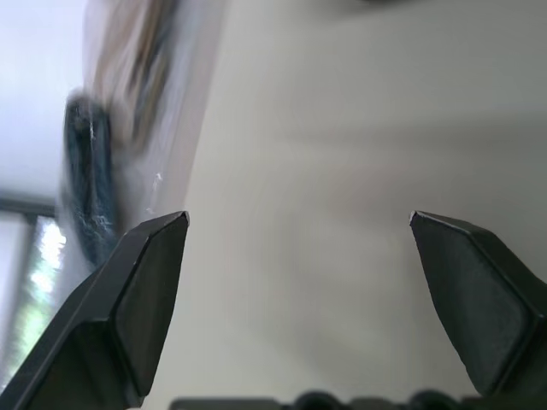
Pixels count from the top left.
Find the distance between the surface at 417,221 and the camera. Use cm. 9.9
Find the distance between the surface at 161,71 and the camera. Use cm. 31.7
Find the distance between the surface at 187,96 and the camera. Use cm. 29.5
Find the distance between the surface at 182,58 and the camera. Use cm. 30.6
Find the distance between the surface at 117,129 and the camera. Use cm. 33.9
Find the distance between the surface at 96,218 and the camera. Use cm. 30.4
